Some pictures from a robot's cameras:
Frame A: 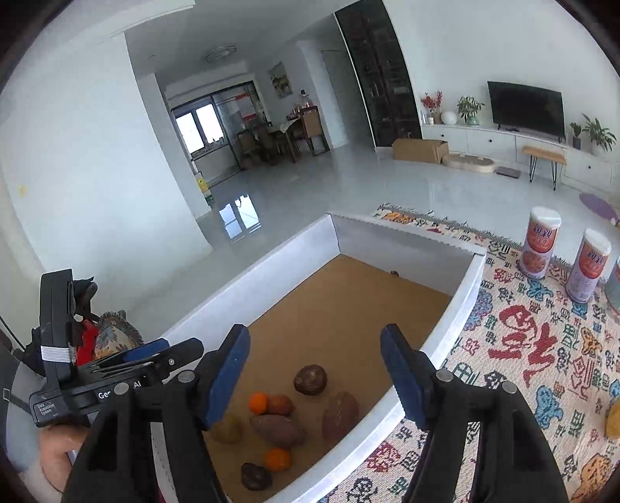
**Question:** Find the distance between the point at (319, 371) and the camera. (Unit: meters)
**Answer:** approx. 0.29 m

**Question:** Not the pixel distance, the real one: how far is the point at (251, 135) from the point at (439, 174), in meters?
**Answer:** approx. 4.03 m

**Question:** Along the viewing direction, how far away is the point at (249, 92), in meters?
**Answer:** approx. 4.56 m

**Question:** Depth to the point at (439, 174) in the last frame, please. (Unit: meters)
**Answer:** approx. 2.06 m

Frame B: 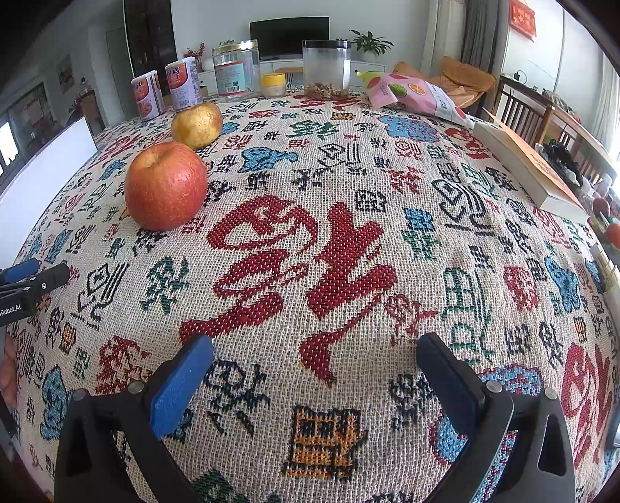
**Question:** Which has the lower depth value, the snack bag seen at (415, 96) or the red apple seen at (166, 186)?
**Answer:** the red apple

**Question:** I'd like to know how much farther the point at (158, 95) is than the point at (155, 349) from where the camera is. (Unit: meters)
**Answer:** approx. 0.28 m

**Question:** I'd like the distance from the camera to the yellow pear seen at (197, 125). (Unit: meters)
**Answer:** approx. 0.22 m

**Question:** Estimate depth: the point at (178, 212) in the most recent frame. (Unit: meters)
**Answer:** approx. 0.15 m

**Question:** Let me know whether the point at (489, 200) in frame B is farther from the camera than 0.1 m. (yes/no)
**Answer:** yes

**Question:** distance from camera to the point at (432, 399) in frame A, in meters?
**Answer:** approx. 0.06 m

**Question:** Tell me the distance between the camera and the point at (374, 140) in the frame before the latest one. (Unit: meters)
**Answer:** approx. 3.13 m

